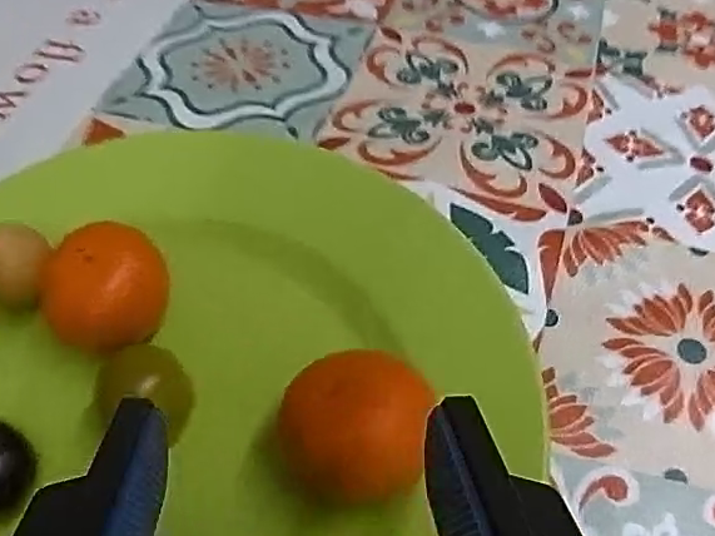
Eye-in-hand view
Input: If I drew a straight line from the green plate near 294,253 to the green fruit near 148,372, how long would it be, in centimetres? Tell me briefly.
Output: 6.6 cm or so.
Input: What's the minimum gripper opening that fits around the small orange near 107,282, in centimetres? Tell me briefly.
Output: About 3.7 cm across.
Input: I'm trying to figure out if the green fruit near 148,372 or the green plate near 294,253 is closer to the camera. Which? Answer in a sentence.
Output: That's the green fruit.
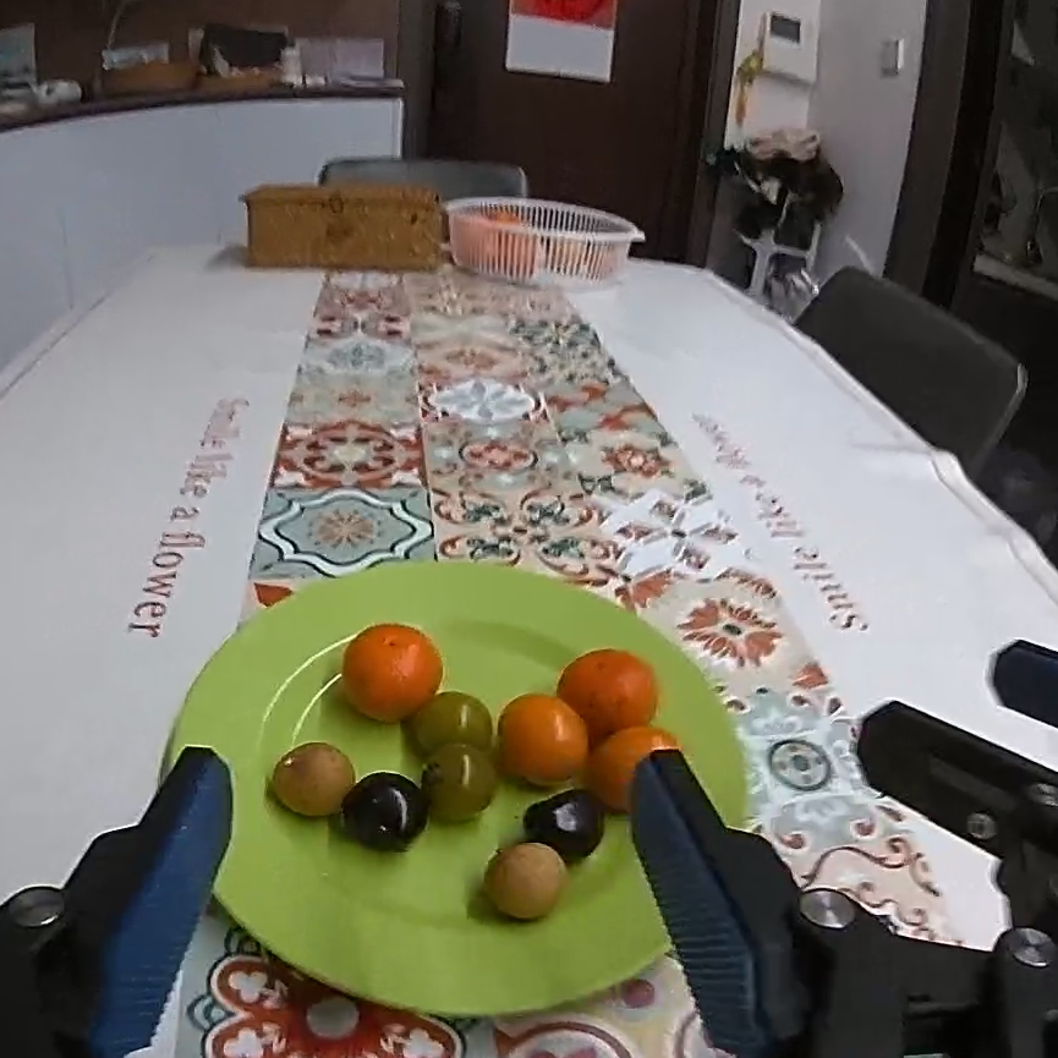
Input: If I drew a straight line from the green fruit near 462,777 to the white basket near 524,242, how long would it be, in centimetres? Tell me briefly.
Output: 74.8 cm or so.
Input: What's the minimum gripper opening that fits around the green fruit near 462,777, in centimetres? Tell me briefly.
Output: About 2.6 cm across.
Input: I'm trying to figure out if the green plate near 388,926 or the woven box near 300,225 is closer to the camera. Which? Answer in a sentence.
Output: That's the green plate.
